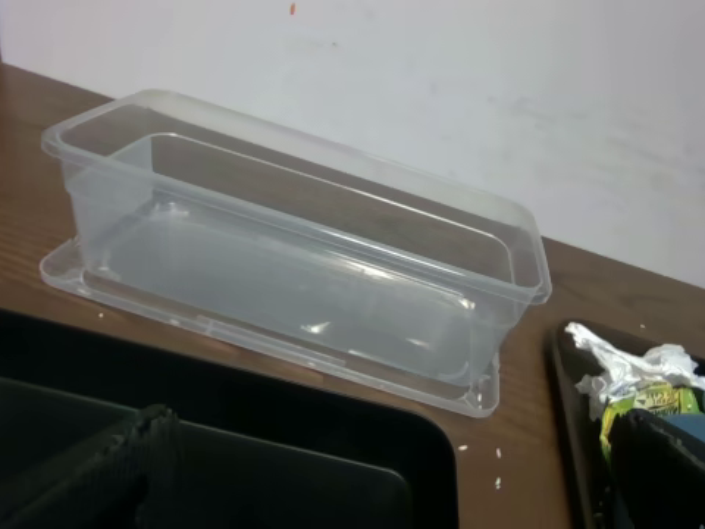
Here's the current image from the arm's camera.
If the gripper has to reach the black tray at (310, 457), which way should it move vertically in the image, up or down?
Down
which way from the black tray at (310, 457) are the jaws in the image, right or left?
Right
